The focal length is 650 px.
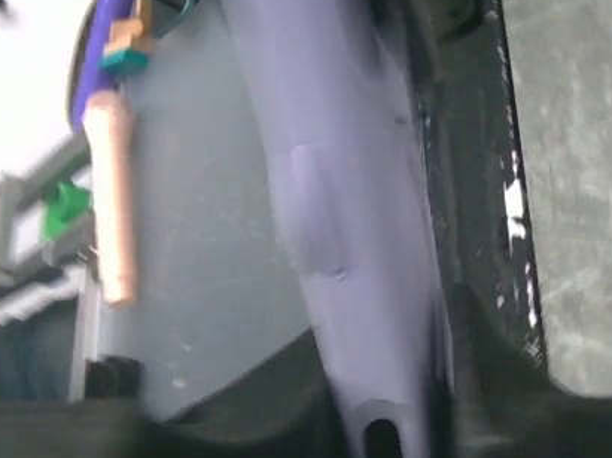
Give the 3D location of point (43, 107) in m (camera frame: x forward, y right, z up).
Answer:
(2.519, -0.907, 0.435)

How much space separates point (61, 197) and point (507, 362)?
2.724 feet

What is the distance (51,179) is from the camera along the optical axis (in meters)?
0.886

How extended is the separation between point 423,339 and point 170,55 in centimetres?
66.6

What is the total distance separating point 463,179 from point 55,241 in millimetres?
590

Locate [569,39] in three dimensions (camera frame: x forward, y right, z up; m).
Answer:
(0.313, 0.136, 0.099)

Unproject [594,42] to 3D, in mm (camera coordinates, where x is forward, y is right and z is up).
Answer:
(301, 144, 94)

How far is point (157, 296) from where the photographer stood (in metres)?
0.630

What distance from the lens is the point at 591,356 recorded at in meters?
0.276

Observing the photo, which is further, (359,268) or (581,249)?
(581,249)

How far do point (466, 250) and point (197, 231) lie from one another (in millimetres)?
304

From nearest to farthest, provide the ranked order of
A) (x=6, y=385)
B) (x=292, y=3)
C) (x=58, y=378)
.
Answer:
(x=292, y=3) < (x=58, y=378) < (x=6, y=385)

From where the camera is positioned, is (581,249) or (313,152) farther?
(581,249)

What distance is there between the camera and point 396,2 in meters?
0.091

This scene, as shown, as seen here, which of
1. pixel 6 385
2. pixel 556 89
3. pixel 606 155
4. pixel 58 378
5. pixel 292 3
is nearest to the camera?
pixel 292 3

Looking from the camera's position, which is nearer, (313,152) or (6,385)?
(313,152)

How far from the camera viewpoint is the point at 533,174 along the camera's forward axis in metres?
0.318

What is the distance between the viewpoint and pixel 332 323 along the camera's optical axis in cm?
8.7

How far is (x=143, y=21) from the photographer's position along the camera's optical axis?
0.742 m

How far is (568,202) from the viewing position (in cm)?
29.8

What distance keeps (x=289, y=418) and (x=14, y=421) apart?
41mm

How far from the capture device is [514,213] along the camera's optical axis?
32.3 centimetres

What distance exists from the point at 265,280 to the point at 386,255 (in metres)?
0.410
